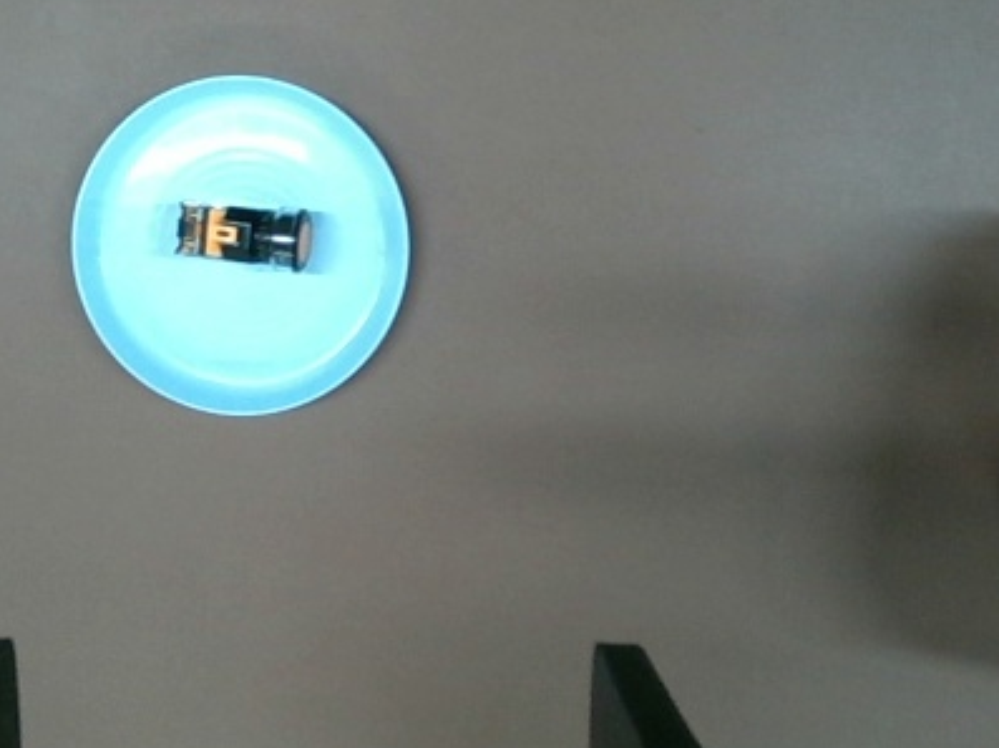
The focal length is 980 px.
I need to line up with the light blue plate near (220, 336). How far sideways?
Should be 0.073 meters left.
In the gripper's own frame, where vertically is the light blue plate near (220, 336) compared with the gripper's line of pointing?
Moving 0.023 meters up aligns it.
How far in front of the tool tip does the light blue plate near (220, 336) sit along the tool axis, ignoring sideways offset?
Roughly 0.393 meters.
